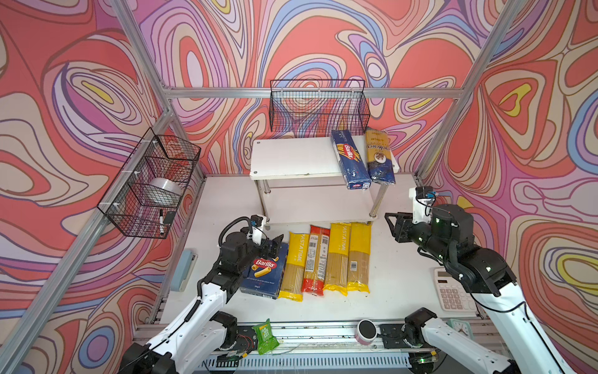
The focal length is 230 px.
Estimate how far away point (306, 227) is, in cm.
102.8
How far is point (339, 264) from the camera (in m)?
0.889
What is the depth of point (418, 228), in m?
0.554
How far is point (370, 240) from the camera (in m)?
0.979
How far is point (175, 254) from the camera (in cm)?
99.1
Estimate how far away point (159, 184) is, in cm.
74.7
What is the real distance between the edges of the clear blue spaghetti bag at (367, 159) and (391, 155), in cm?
8.6
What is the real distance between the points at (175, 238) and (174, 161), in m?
0.345
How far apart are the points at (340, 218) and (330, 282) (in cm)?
27.3
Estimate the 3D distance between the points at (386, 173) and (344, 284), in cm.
42.8
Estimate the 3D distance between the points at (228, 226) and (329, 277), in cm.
47.1
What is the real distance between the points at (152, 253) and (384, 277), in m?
0.884
